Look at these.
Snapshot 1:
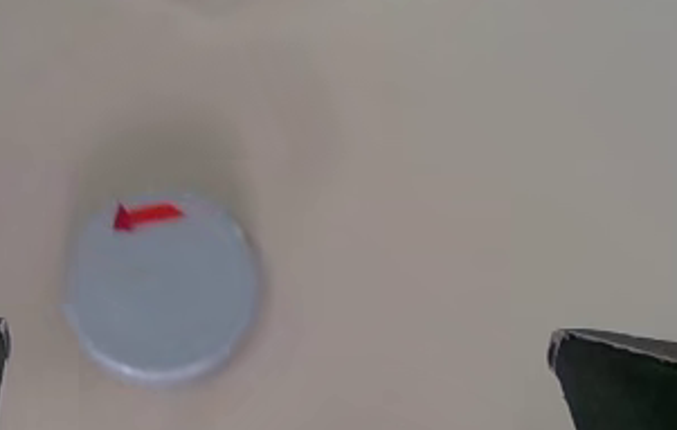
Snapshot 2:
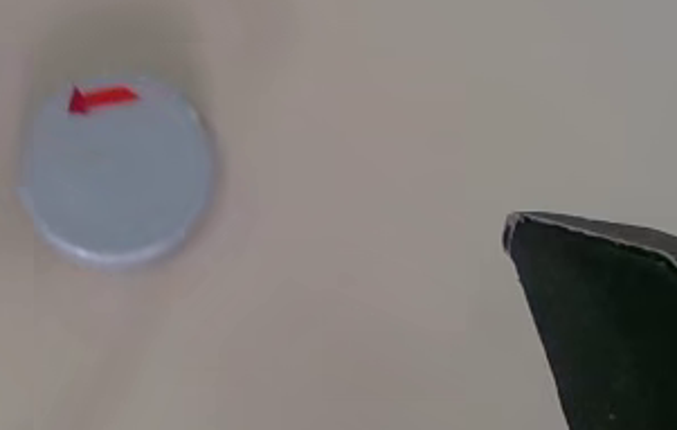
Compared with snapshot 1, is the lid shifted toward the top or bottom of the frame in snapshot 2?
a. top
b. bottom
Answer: a. top
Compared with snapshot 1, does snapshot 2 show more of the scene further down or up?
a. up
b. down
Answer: b. down
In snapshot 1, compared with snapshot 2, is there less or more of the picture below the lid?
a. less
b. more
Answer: a. less
